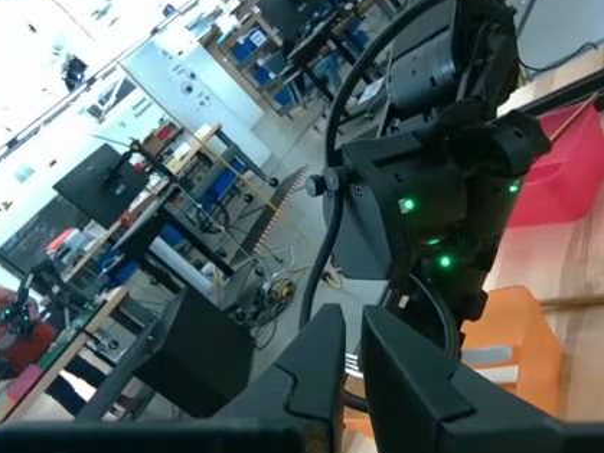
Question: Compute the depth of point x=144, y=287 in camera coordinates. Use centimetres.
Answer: The depth is 357.5 cm.

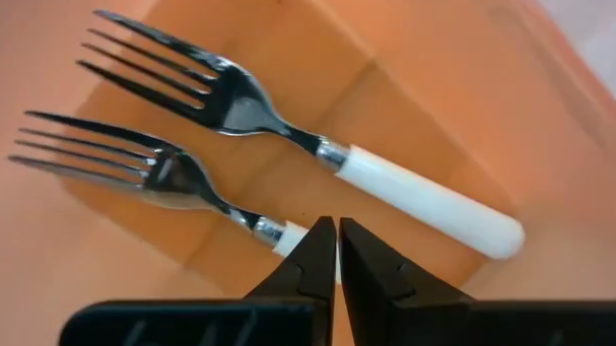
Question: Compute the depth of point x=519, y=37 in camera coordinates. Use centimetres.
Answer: The depth is 12.1 cm.

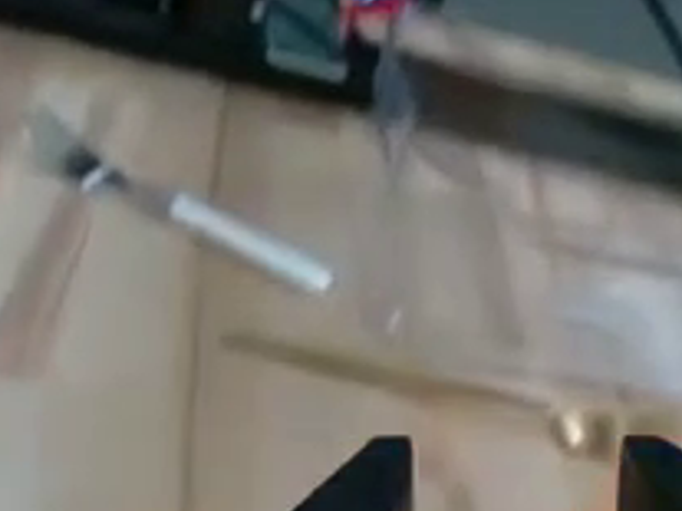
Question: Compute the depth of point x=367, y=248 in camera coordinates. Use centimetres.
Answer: The depth is 56.9 cm.

